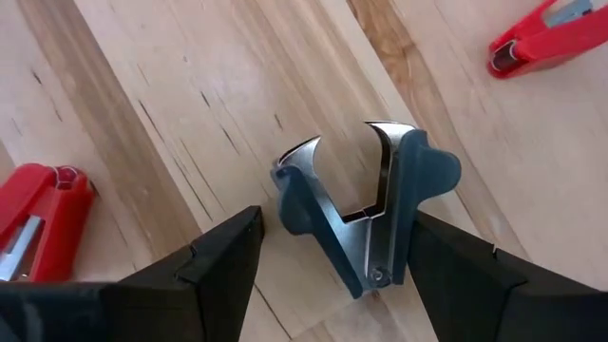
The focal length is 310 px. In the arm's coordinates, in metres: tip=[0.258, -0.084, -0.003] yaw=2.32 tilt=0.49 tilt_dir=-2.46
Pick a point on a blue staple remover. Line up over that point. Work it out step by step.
Blue staple remover: pixel (366, 220)
Where the gripper would land: (334, 227)
Offset right in the picture ≈ 0.008 m
Offset up in the picture ≈ 0.002 m
Picture right, in the arm's axes = (cos(yaw), sin(yaw)) = (cos(2.32), sin(2.32)) = (-0.681, 0.732)
Picture up, in the arm's axes = (-sin(yaw), cos(yaw)) = (-0.732, -0.681)
Move = offset right * picture right + offset up * picture up = 0.008 * (-0.681, 0.732) + 0.002 * (-0.732, -0.681) = (-0.007, 0.004) m
Target = tip + move = (0.258, -0.084) + (-0.007, 0.004) = (0.251, -0.080) m
Length of the move = sqrt((-0.007)^2 + 0.004^2) = 0.008 m
Lined up before moving (within 0.02 m)? 0.008 < 0.02, so yes
